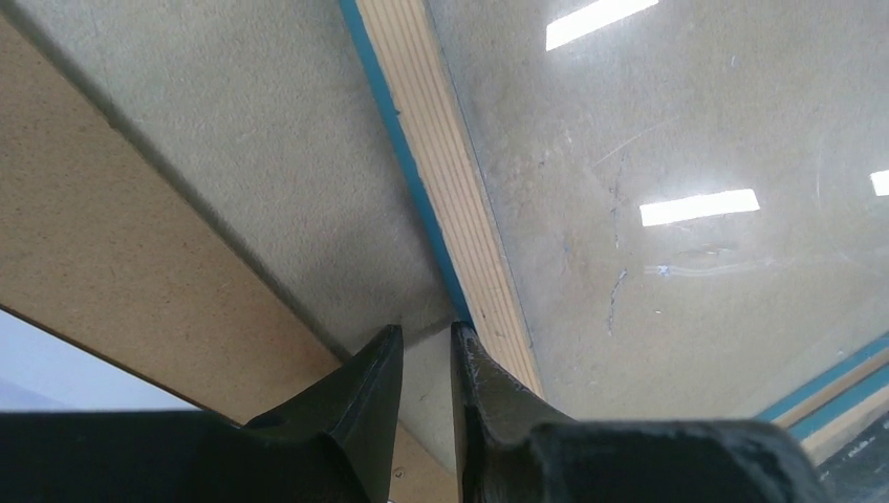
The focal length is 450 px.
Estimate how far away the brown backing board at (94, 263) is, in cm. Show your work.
Actual size ≈ 4.6 cm
Edge pixels: (36, 320), (172, 189)
Size in pixels = sqrt((172 - 36)^2 + (320 - 189)^2) = 189 px
Depth = focal length * actual size / size in pixels = 450 * 4.6 / 189 = 11.0 cm
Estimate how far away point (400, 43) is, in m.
0.114
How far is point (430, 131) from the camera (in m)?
0.124
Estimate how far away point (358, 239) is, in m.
0.134
